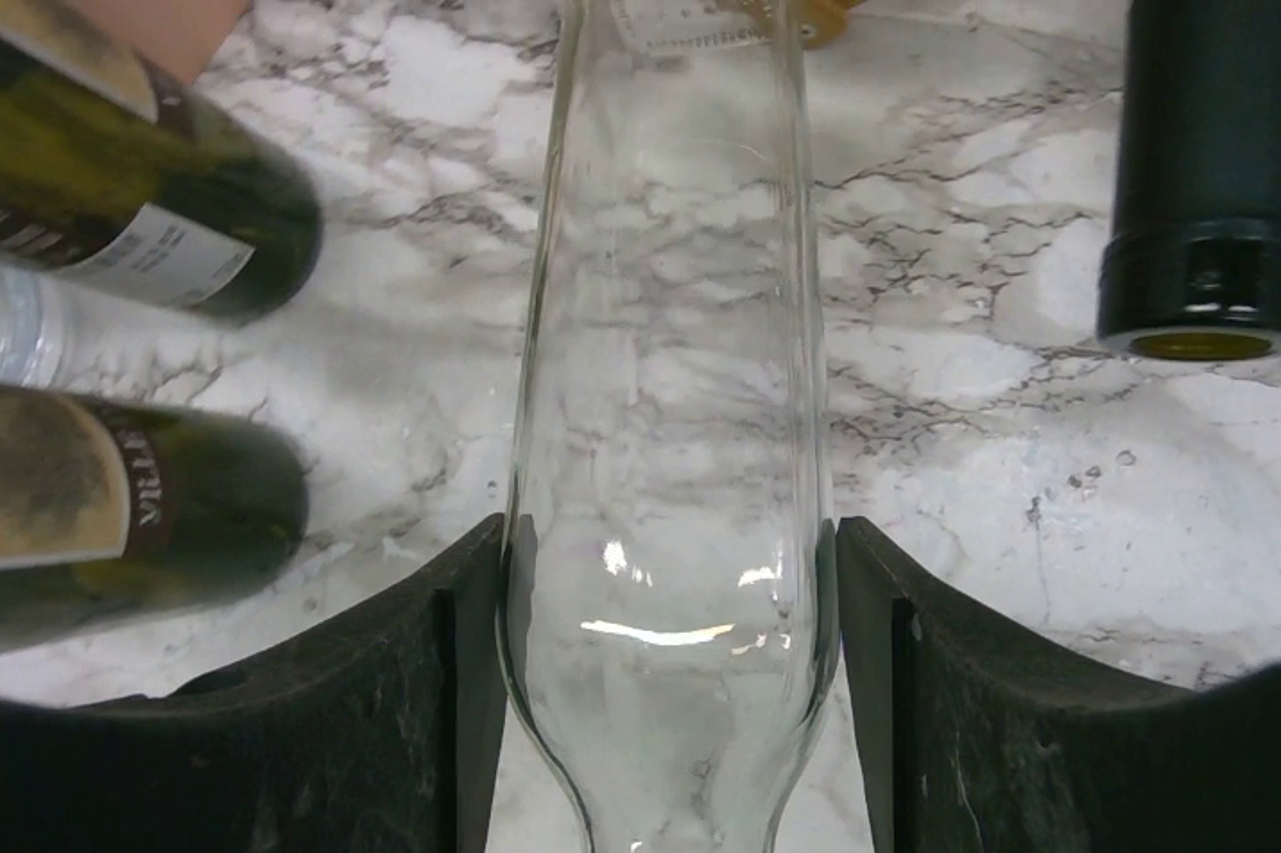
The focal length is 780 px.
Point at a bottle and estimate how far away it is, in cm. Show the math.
Position in the image: (119, 189)
Edges: (83, 282), (152, 65)
Apparent size = √((152 − 83)² + (282 − 65)²) = 228 px
Physical size ≈ 6.6 cm
Distance = focal length × physical size ÷ apparent size = 780 × 6.6 ÷ 228 = 22.6 cm
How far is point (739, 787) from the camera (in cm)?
12.2
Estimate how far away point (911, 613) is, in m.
0.096
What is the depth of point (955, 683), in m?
0.078
